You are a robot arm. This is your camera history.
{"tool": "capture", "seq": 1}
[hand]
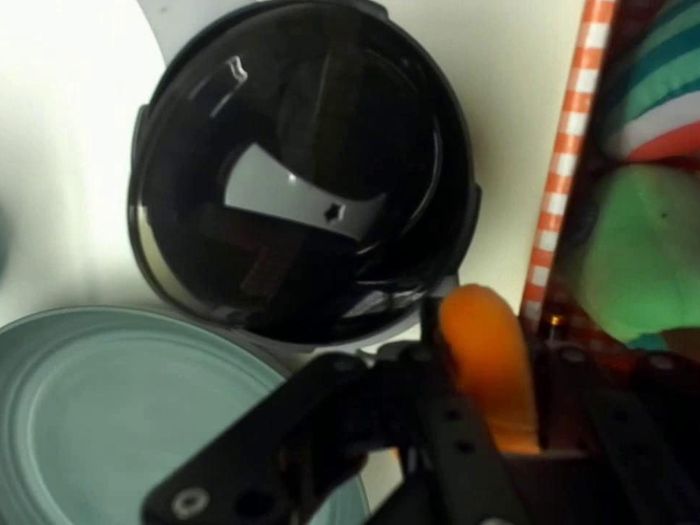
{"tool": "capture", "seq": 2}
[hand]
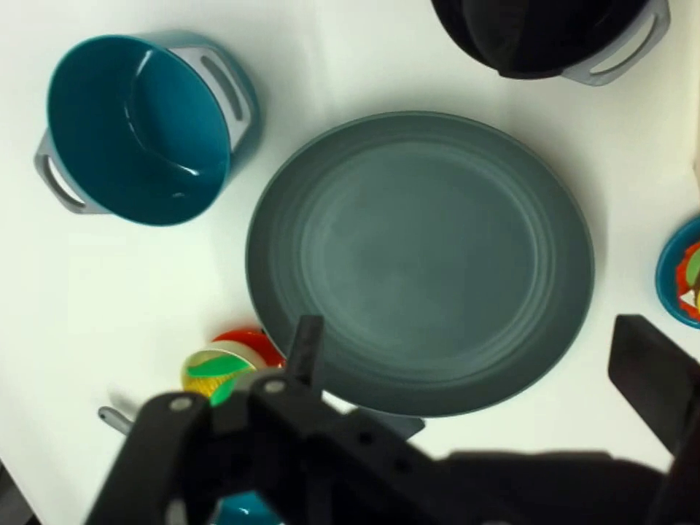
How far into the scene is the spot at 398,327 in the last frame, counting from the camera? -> around 44.3 cm
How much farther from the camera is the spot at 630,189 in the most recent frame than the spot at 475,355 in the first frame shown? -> 24.0 cm
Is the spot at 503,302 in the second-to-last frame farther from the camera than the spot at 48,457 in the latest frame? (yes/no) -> no
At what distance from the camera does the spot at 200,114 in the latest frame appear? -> around 39.0 cm
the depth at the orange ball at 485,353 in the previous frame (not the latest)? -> around 13.5 cm
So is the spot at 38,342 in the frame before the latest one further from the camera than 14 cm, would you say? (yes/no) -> yes
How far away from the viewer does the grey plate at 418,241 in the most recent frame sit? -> around 40.6 cm
